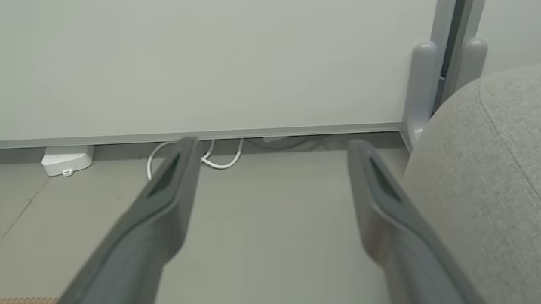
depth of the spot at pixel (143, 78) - 65.6 cm
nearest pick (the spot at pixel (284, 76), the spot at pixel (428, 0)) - the spot at pixel (428, 0)
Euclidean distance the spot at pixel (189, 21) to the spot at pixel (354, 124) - 35.0 cm
